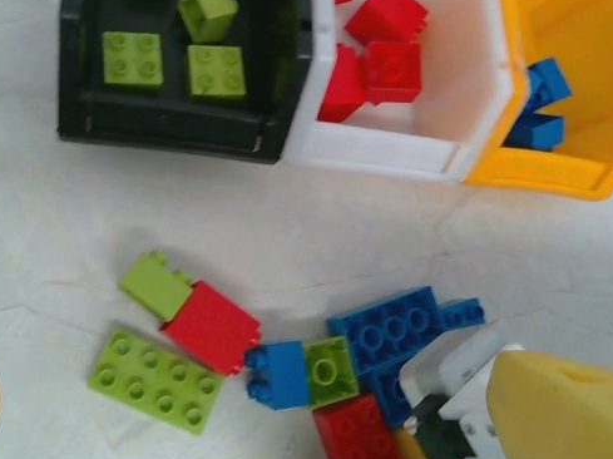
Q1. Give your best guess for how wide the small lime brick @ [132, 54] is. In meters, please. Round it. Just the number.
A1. 0.03

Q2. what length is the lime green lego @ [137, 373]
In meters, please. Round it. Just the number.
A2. 0.06

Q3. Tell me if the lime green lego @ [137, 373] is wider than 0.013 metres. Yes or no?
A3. Yes.

